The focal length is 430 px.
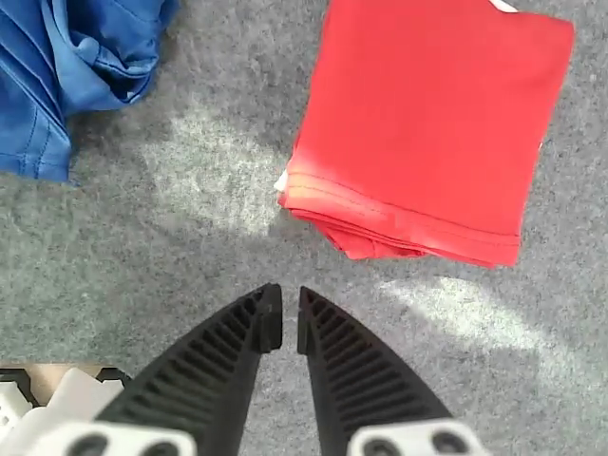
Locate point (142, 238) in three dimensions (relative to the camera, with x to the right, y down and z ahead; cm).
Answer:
(-10.0, 0.6, 25.2)

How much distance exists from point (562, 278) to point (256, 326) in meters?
0.308

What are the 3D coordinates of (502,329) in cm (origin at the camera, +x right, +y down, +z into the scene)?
(14.5, 7.7, 33.0)

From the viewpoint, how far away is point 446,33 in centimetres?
23.5

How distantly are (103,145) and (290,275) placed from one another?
0.133 meters

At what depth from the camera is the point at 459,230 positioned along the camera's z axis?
244 millimetres

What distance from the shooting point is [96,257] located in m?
0.247

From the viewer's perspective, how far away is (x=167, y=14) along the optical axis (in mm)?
223

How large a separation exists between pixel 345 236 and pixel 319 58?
0.317ft

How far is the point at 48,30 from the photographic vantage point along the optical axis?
0.651ft

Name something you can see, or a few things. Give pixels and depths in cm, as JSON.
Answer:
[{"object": "blue shirt", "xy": [77, 66], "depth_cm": 20.4}, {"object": "red shirt", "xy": [427, 133], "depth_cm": 23.5}]

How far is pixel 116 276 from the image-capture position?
9.90 inches

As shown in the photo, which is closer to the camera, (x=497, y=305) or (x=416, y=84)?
(x=416, y=84)

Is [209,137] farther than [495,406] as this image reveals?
No

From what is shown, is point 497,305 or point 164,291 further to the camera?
point 497,305

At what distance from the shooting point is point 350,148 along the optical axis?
0.221 meters

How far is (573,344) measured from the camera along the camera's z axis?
351 mm

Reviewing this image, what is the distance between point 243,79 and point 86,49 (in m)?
0.083
